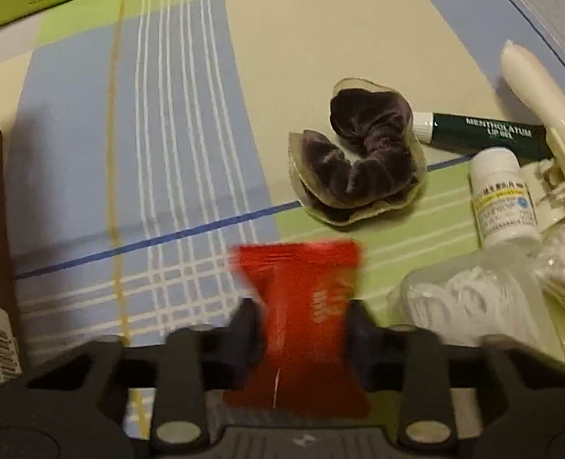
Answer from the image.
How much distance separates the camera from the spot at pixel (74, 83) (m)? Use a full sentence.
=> The distance between the lens and the spot at pixel (74, 83) is 0.234 m.
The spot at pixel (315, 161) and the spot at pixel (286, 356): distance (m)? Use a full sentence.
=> The real-world distance between the spot at pixel (315, 161) and the spot at pixel (286, 356) is approximately 0.076 m.
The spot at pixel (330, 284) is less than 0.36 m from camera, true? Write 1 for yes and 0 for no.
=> 1
